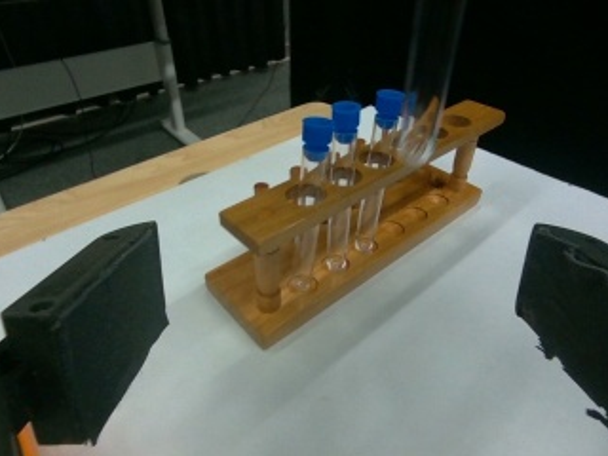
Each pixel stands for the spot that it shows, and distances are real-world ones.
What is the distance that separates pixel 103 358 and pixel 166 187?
0.375 meters

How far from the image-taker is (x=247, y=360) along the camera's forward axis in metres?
0.244

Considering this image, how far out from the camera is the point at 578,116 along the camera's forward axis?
771 mm

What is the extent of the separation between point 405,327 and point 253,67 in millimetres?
2498

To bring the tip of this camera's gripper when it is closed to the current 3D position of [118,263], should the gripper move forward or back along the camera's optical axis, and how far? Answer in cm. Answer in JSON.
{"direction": "back", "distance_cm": 3.8}

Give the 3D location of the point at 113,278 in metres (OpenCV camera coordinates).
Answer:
(-0.034, 0.009, 0.074)

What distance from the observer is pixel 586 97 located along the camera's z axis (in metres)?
0.751

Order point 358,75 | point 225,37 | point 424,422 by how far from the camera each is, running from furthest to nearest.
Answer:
point 225,37
point 358,75
point 424,422

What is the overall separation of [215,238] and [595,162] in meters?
0.783

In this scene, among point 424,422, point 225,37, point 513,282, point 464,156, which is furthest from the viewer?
point 225,37

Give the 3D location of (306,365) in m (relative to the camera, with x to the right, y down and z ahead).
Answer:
(0.002, 0.081, 0.242)

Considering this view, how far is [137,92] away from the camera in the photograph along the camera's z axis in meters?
2.086

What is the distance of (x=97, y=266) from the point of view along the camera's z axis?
0.072 metres

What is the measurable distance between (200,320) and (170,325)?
0.063ft

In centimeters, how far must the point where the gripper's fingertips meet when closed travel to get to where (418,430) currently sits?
14.8

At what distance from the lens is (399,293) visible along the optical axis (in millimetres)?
286

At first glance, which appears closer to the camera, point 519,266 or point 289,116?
point 519,266

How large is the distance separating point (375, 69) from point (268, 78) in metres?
1.355

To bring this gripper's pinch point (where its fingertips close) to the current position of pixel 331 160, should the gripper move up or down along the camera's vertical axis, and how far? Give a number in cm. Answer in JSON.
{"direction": "up", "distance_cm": 4.7}

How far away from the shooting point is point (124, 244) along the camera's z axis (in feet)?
0.267

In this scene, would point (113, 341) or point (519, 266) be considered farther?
point (519, 266)

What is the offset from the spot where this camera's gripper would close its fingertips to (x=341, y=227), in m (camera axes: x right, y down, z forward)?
(0.014, -0.008, 0.151)

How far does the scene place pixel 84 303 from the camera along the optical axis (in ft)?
0.216

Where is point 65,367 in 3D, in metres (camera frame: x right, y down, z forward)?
(-0.036, 0.021, 0.062)

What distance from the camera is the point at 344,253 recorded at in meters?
0.280

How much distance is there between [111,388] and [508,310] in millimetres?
265
